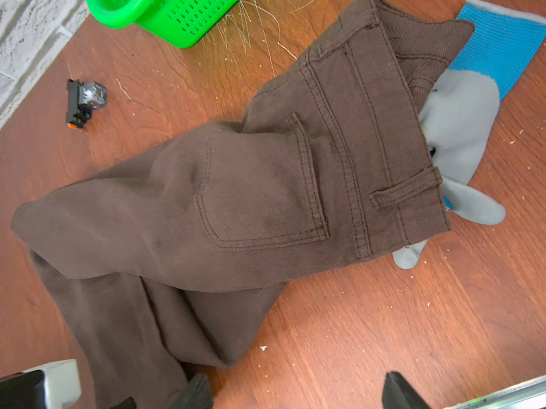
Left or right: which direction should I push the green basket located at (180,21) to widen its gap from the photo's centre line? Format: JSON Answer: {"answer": "left"}
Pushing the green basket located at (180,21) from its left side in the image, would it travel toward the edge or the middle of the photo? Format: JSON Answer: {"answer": "the middle"}
